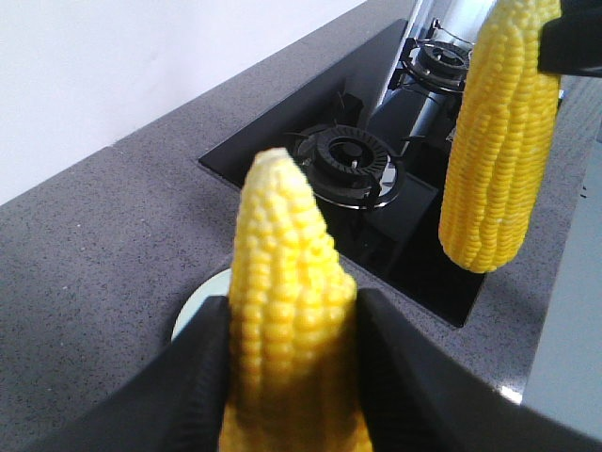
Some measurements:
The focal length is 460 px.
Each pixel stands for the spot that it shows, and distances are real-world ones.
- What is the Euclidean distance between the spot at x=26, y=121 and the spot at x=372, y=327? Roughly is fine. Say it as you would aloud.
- fifty centimetres
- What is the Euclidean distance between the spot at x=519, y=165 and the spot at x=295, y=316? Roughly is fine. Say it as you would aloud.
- sixteen centimetres
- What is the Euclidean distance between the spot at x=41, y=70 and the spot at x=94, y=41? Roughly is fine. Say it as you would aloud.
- seven centimetres
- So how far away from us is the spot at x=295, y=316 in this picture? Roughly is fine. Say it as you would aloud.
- ten centimetres
